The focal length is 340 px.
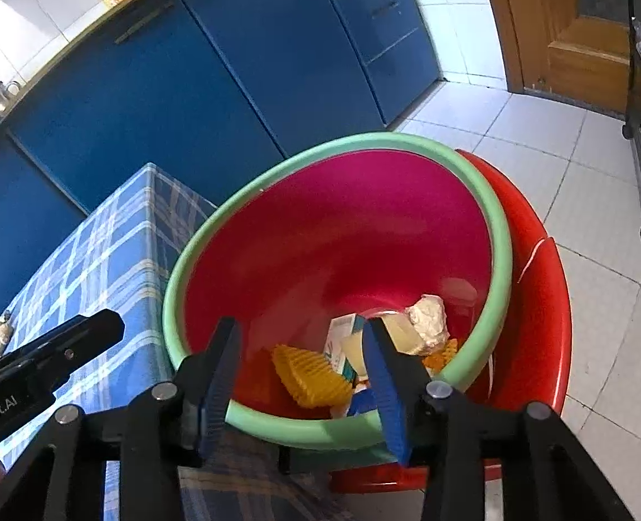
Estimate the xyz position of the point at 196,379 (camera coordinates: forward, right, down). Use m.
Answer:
(0.084, -0.033, 0.033)

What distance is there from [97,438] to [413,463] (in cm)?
7.6

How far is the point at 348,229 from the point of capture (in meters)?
0.351

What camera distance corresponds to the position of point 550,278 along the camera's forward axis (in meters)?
0.182

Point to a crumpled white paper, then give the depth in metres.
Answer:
[427,317], 0.360 metres

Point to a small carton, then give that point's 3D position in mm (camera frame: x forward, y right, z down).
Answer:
[335,344], at (419, 20, 105)

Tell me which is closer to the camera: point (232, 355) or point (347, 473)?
point (232, 355)

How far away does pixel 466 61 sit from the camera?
103.4cm

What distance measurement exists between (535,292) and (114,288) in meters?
0.338

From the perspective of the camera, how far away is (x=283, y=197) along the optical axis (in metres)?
0.317

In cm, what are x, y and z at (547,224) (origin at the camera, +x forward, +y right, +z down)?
(69.6, 55.3, -7.7)

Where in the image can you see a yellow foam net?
[308, 373]

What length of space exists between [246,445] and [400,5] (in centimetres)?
124.1

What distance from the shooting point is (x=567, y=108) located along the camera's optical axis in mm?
839

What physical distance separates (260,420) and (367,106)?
102.8 centimetres

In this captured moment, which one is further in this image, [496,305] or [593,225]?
[593,225]

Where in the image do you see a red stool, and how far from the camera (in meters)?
(534, 292), 0.194 meters

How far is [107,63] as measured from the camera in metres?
0.505

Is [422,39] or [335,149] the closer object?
[335,149]

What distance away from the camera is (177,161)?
2.316ft

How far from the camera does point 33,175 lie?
0.500 m
